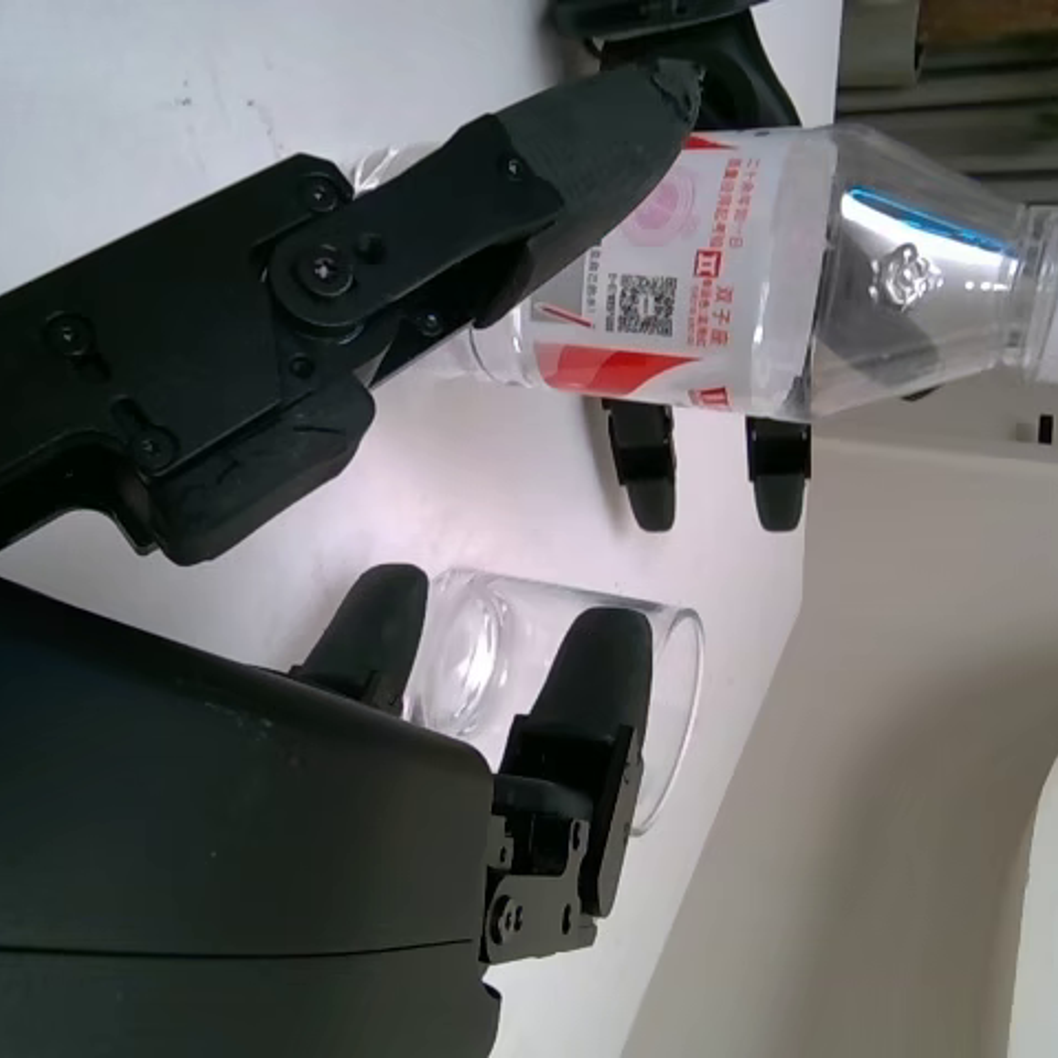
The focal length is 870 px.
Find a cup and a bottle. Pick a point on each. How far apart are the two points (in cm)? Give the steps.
Cup: at (492, 633), depth ≈ 28.2 cm
Bottle: at (805, 274), depth ≈ 14.0 cm
Gap in the image plane ≈ 8.6 cm
Depth gap = 28.2 - 14.0 = 14.2 cm
Distance = √(gap in the image plane² + depth gap²) = √(8.6² + 14.2²) = 16.6 cm
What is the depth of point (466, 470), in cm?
29.7
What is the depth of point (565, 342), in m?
0.16
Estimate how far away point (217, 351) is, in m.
0.07
